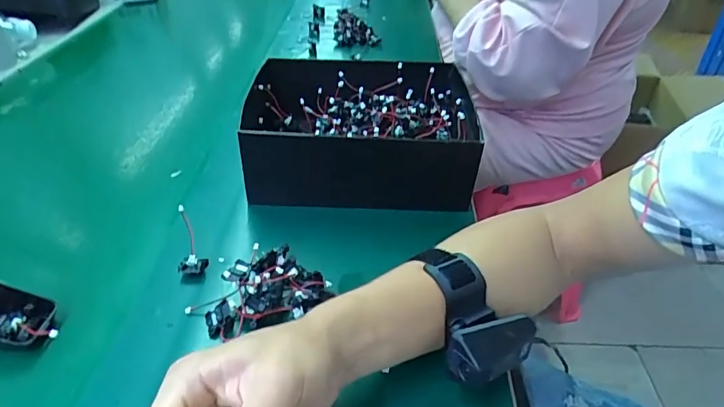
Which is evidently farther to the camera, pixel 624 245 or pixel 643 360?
pixel 643 360

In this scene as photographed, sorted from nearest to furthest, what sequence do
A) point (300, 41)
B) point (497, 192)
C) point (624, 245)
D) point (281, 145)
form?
point (624, 245)
point (281, 145)
point (300, 41)
point (497, 192)

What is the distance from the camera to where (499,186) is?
98.2 centimetres

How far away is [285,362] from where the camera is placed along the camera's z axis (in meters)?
0.23

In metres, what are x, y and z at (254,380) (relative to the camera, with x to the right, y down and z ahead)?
(-0.051, 0.083, 0.221)

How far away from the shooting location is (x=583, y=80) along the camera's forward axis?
834 millimetres

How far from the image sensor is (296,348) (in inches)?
9.55

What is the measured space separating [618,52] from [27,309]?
36.07 inches

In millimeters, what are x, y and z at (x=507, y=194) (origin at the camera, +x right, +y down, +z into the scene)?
(312, -20, 1008)

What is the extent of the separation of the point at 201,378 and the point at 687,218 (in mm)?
282

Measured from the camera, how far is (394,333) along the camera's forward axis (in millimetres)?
298

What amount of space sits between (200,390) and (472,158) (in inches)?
12.69

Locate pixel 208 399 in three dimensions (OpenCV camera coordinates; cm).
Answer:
(-7.6, 9.7, 23.1)

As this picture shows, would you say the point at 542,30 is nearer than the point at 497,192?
Yes

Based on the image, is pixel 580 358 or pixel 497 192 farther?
pixel 580 358

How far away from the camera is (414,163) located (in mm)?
462

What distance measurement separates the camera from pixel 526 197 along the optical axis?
1.02 metres

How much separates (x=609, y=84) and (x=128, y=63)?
1.27 m

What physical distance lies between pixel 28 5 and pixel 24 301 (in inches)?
36.85

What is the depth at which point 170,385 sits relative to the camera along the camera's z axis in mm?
226

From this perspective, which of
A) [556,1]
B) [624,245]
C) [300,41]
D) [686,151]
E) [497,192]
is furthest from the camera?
[497,192]

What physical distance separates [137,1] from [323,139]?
107.5 centimetres

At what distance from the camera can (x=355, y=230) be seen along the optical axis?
46.4 centimetres
